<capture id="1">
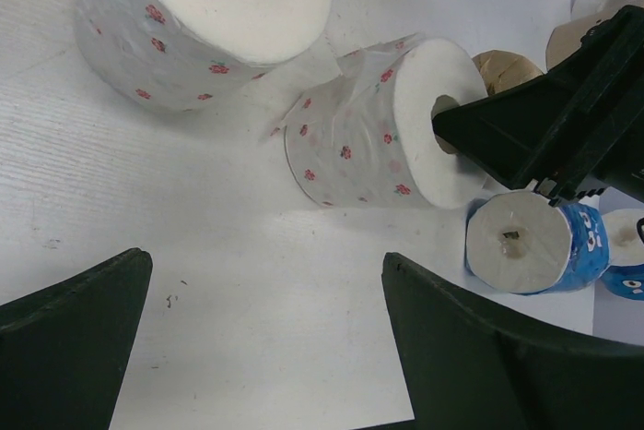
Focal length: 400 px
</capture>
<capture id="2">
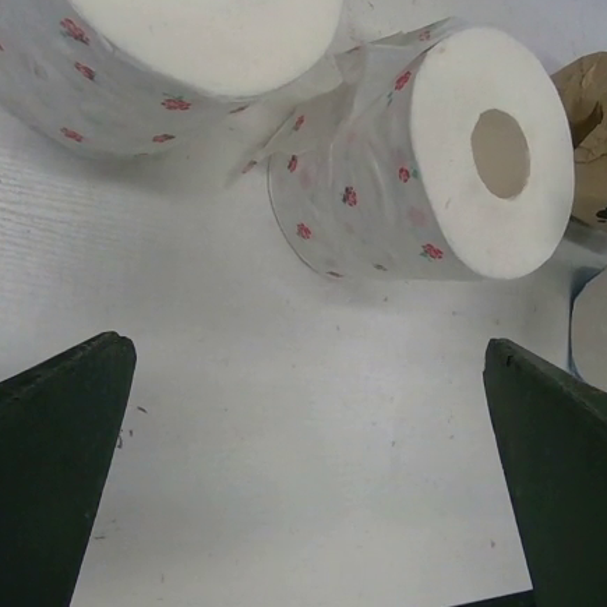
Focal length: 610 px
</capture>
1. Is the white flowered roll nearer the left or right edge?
right
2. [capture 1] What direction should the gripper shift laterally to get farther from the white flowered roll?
right
